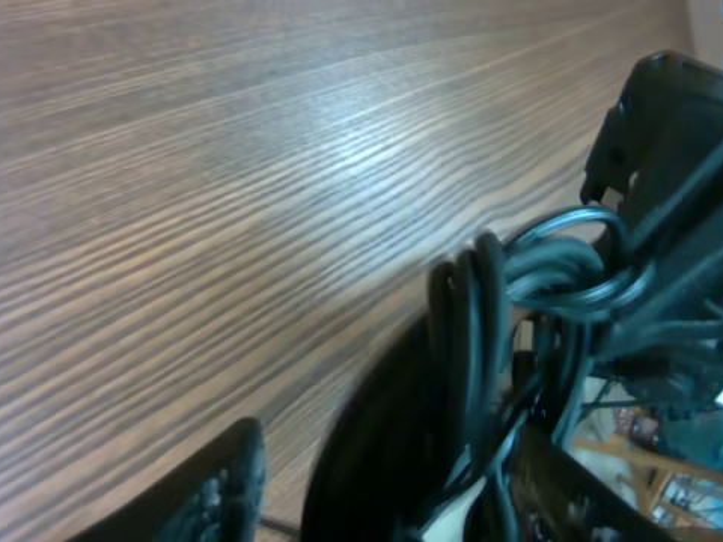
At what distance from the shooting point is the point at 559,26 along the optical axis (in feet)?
1.595

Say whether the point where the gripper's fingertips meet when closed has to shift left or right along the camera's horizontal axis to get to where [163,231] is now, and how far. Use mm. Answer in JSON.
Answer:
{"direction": "left", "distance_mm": 112}

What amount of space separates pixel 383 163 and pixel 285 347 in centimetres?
14.8

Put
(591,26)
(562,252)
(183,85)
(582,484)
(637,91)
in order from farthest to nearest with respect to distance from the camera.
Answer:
1. (591,26)
2. (183,85)
3. (637,91)
4. (562,252)
5. (582,484)

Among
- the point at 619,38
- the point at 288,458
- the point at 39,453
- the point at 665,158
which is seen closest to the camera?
the point at 665,158

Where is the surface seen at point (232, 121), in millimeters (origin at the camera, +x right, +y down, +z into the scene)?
(-75, -88, 292)

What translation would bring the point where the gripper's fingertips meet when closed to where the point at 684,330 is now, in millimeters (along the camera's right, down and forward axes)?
(94, -16, 48)

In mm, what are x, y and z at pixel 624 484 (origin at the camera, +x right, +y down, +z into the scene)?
(1200, 974, 2134)

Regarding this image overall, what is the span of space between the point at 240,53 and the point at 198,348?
0.174m

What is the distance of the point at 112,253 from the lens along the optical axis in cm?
25.6

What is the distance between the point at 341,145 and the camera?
1.098 ft

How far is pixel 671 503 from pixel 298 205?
2.518m

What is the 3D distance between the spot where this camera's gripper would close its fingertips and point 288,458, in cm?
24.1

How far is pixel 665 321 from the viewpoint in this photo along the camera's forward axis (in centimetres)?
13.3

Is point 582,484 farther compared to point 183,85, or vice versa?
point 183,85

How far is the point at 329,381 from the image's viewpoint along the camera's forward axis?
33.1cm

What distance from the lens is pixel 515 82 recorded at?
0.446 metres

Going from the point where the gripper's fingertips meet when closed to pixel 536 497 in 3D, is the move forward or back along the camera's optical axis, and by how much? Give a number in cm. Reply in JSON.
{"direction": "back", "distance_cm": 1.8}

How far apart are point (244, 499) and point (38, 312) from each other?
0.670ft

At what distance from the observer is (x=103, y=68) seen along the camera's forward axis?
253mm

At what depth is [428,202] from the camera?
0.382m

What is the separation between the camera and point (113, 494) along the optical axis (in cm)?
25.7

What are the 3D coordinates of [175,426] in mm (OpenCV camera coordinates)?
(-102, 86, 274)

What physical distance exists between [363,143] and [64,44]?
178 mm

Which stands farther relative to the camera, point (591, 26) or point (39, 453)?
point (591, 26)

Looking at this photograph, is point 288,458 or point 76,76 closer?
point 76,76

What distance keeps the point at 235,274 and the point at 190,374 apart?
6.1cm
